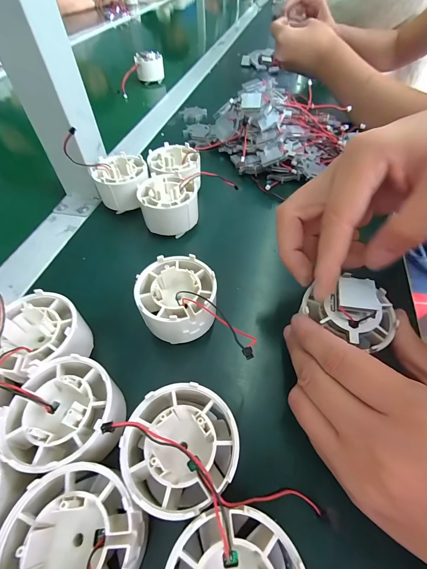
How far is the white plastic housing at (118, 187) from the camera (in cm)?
27.3
